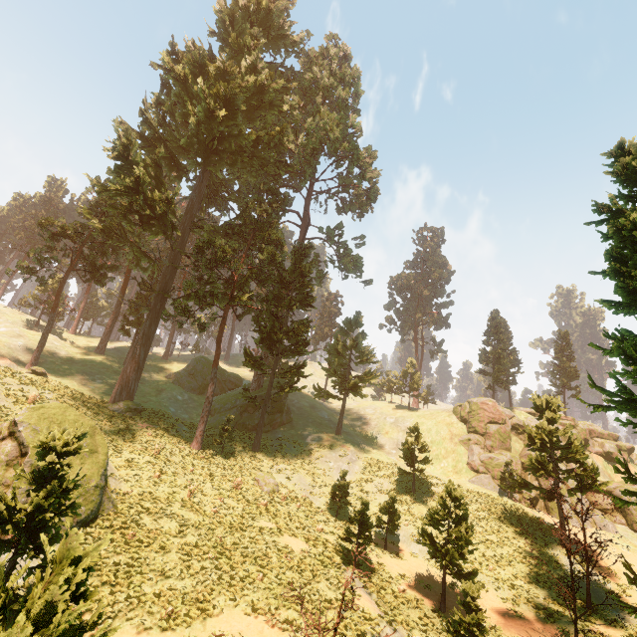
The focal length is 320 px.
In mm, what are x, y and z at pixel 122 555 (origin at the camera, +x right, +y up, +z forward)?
(-8386, -10178, 13656)

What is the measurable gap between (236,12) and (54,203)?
5015 centimetres

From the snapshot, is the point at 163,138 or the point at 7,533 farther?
the point at 163,138

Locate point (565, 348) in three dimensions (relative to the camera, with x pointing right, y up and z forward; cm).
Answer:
(4424, -543, 5697)

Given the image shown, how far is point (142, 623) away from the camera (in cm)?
1109

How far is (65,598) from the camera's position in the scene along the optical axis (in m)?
2.61

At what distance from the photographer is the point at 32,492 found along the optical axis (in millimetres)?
9898

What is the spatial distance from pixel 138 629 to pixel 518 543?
25.8 meters

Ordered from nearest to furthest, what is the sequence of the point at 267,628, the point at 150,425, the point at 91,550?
1. the point at 91,550
2. the point at 267,628
3. the point at 150,425

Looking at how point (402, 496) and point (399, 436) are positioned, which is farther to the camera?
point (399, 436)

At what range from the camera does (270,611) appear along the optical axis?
12852mm

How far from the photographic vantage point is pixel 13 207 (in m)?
67.1

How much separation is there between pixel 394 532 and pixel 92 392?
104 ft

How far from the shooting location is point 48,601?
8.32 feet

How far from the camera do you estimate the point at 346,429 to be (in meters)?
45.6

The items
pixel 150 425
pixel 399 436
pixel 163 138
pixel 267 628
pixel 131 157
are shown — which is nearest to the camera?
pixel 267 628

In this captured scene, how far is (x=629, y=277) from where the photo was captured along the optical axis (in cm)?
1323

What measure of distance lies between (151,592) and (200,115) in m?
36.4

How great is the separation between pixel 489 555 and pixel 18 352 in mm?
48421

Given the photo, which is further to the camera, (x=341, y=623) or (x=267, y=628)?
(x=341, y=623)

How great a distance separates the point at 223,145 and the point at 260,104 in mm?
8981

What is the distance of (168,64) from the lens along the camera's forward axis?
32.5 meters

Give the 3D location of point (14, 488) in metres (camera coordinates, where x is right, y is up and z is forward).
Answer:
(-8.82, -4.92, 9.24)
